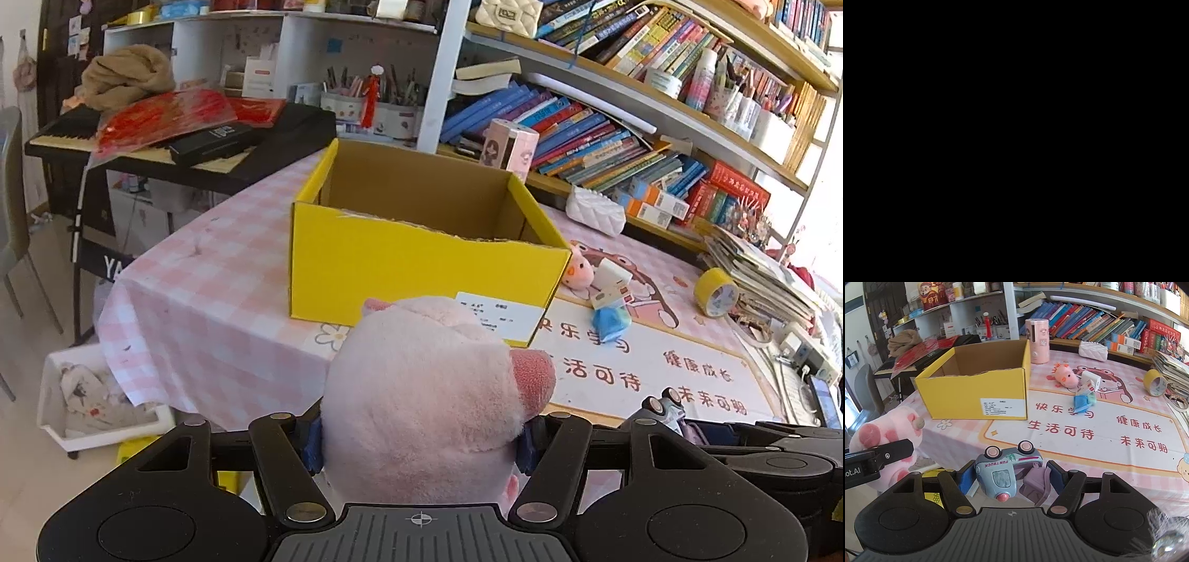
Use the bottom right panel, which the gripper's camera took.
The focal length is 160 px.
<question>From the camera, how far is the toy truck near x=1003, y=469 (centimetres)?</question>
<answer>11.1 centimetres</answer>
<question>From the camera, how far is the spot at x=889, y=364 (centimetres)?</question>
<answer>90.0 centimetres</answer>
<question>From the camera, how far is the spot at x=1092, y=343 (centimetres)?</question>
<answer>56.9 centimetres</answer>
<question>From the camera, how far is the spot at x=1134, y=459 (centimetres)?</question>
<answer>23.2 centimetres</answer>
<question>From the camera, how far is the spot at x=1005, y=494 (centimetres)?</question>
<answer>10.7 centimetres</answer>
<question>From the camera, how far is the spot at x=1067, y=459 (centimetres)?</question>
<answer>25.9 centimetres</answer>
